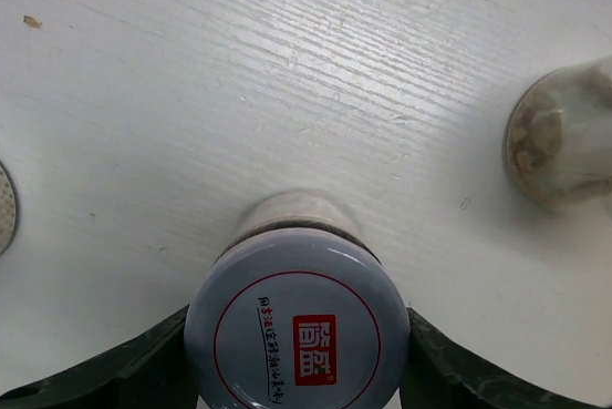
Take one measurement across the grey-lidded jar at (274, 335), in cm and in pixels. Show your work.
Actual span: about 5.8 cm
Opposite edges: (197, 383), (382, 270)
Span in the image = sqrt((382 - 197)^2 + (383 - 270)^2) = 217 px
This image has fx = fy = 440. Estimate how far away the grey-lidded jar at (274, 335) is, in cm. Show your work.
Distance from the camera = focal length * actual span / span in the image = 440 * 5.8 / 217 = 11.8 cm
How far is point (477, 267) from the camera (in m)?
0.213
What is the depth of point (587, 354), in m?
0.231
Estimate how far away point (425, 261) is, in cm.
21.0
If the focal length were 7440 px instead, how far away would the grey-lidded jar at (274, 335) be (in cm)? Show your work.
Distance from the camera = focal length * actual span / span in the image = 7440 * 5.8 / 217 = 198.9 cm
